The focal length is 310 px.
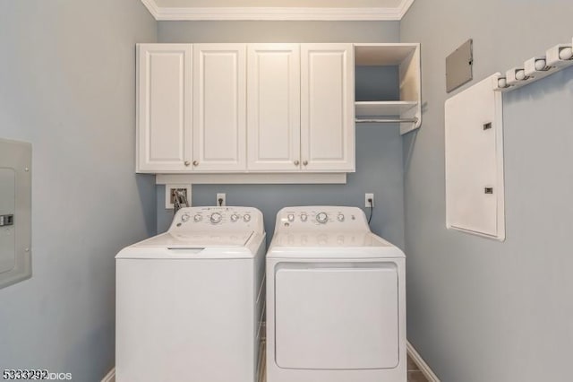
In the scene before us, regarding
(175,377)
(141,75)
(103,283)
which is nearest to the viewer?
(175,377)

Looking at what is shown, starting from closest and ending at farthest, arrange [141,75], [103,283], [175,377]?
1. [175,377]
2. [103,283]
3. [141,75]

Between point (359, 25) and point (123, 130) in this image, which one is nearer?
point (123, 130)

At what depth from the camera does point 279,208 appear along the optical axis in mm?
2404

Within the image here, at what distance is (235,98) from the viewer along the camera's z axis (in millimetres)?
2072

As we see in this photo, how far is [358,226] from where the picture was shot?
211 cm

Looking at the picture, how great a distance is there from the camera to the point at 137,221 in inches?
83.1

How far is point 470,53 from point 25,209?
2009 mm

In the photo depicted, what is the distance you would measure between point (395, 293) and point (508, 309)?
1.46 ft

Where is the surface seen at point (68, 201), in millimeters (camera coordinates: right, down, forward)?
(-1016, 48, 1440)

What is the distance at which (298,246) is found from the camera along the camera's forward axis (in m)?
1.55

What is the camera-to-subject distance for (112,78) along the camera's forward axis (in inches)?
70.8

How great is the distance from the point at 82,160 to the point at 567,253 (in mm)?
1994

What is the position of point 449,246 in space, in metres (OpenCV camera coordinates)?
(0.87, 0.29, 1.65)

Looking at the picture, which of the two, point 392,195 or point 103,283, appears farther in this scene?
point 392,195

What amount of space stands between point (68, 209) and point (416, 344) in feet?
7.24

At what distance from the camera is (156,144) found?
6.82 ft

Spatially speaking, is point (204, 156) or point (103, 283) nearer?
point (103, 283)

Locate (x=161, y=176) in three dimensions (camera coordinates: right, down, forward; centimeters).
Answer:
(-96, -11, 237)

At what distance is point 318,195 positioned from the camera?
2.41 meters

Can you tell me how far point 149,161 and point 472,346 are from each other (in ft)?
6.90

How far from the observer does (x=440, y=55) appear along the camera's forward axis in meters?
1.75

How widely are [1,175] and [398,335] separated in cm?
177
